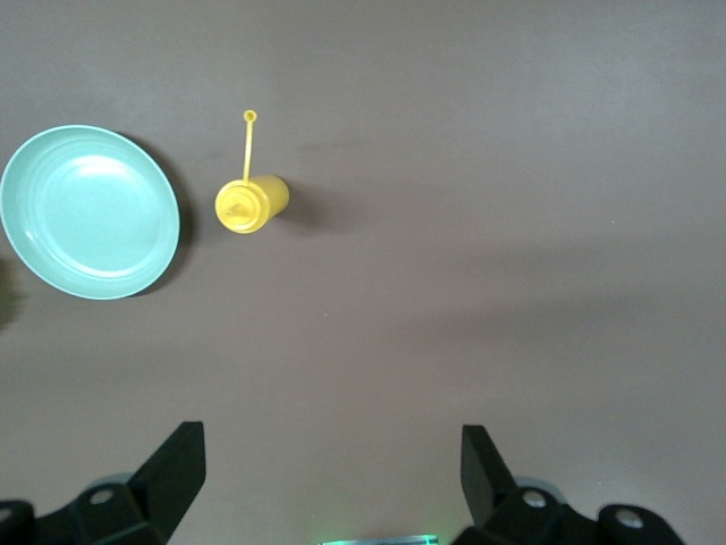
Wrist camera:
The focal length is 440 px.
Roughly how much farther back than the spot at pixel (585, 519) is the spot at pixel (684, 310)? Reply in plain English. 47.9 centimetres, approximately.
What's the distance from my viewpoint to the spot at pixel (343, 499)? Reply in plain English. Approximately 63.7 centimetres.
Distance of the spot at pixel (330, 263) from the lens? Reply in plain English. Roughly 54.9 centimetres.
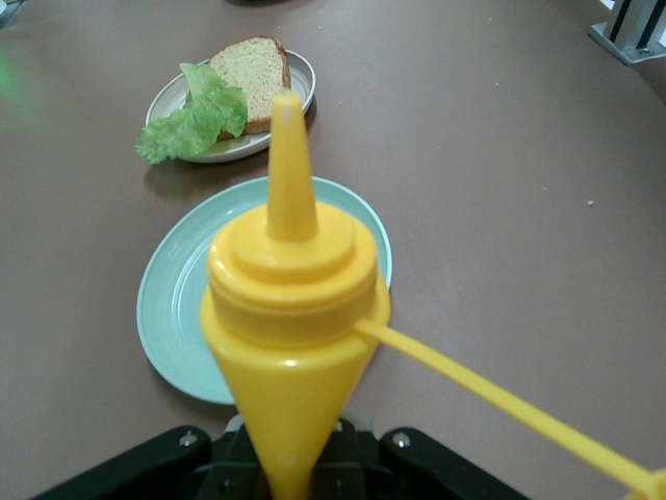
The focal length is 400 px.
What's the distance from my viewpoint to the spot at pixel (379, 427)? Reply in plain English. Approximately 25.3 centimetres.
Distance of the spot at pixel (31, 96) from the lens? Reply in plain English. Roughly 59.2 centimetres.
